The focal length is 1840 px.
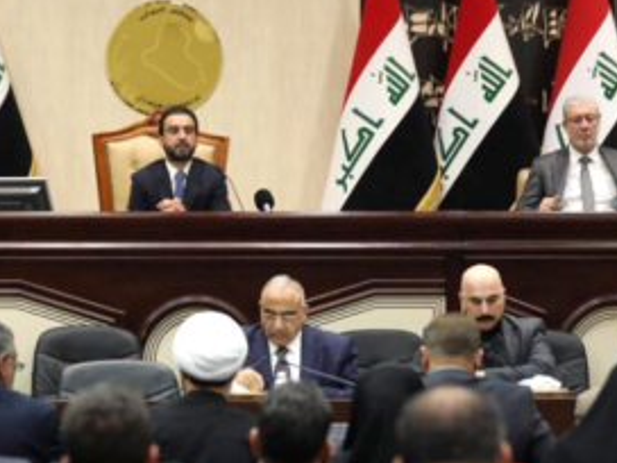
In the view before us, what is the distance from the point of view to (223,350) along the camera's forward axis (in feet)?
16.7

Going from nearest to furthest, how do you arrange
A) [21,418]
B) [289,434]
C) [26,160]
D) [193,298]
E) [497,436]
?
[497,436] < [289,434] < [21,418] < [193,298] < [26,160]

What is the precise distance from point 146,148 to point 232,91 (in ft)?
4.17

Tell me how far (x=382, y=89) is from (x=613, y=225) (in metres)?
1.94

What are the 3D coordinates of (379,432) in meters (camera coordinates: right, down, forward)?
(0.19, 0.55, 5.02)

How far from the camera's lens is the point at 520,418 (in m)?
5.55

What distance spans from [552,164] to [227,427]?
14.8ft

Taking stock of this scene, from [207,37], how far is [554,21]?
2.03 meters

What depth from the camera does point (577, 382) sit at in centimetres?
786

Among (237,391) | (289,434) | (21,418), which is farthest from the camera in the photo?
(237,391)

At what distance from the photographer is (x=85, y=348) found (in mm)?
7832

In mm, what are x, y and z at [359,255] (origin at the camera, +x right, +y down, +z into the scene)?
(232, 109, 8411)

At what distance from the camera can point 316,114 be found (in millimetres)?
10751

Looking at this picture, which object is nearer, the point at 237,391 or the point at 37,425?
the point at 37,425

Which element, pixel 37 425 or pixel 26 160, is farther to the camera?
pixel 26 160

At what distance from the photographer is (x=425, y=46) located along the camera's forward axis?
35.5 ft

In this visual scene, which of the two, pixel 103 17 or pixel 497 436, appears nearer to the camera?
pixel 497 436

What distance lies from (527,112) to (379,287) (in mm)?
2294

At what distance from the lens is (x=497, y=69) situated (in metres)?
10.2

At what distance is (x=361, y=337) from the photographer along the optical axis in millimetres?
7992

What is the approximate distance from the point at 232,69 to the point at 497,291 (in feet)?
11.7

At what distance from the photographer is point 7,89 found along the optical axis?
999 cm

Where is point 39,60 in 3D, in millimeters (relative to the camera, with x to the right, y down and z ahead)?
(-1560, -996, 10630)
